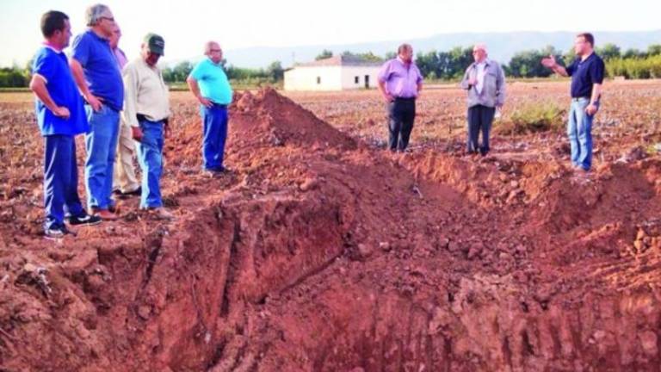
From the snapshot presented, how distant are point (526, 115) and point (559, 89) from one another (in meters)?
23.6

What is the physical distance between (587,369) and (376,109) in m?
16.3

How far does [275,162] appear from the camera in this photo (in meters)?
7.54

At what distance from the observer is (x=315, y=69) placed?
6097cm

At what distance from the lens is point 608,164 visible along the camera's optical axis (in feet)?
23.2

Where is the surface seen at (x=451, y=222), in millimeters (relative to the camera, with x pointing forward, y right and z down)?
(6660, 1223, 370)

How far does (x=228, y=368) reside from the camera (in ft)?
16.1

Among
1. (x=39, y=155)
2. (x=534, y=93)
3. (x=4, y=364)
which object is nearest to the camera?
(x=4, y=364)

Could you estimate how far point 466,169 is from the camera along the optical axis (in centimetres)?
711

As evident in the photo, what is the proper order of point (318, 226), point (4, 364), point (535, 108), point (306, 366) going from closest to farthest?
point (4, 364) → point (306, 366) → point (318, 226) → point (535, 108)

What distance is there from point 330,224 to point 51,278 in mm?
2804

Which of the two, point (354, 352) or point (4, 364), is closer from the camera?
point (4, 364)

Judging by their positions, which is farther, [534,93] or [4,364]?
[534,93]

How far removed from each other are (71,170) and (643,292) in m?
4.85

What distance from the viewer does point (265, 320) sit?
17.5 ft

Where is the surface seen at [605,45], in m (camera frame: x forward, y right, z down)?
(69.06, 28.83, -14.75)

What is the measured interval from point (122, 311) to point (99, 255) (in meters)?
0.47

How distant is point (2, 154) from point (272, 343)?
6643 millimetres

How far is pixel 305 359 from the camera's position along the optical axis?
209 inches

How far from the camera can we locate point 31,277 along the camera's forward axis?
4.20 m

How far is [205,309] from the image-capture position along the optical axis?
5148mm

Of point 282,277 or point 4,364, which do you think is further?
point 282,277

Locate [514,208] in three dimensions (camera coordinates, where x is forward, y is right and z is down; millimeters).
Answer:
(6707, 1871, 232)
